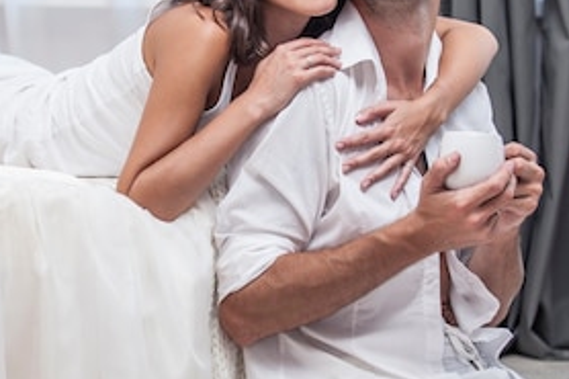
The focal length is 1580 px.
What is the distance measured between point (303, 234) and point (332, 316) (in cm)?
12

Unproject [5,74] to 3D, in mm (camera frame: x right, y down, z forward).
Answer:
(-484, -199, 2729)

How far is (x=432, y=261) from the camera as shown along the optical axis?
2101mm

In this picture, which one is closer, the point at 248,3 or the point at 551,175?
the point at 248,3

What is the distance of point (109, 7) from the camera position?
3.65 meters

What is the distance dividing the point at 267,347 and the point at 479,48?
1.95 feet

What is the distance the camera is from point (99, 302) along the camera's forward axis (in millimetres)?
2045

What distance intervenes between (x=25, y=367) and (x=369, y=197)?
503 millimetres

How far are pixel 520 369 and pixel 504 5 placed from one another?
83 cm

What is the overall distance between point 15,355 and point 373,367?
465 millimetres

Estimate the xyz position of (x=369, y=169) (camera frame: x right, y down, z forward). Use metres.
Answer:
(0.11, -0.03, 2.13)

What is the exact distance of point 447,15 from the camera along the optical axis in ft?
11.8

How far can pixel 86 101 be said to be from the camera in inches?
96.3

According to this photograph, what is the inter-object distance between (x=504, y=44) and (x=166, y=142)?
1.56 meters

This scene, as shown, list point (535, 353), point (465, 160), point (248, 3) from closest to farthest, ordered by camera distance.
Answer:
point (465, 160) < point (248, 3) < point (535, 353)

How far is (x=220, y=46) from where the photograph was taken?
2.19 m

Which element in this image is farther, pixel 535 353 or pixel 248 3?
pixel 535 353

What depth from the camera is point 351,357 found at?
2079 mm

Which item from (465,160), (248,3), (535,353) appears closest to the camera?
(465,160)

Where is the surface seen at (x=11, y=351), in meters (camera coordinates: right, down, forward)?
(-0.35, 0.21, 2.04)

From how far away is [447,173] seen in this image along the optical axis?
6.12 ft

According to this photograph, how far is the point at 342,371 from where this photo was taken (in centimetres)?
206

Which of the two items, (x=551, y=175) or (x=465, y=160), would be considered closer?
(x=465, y=160)
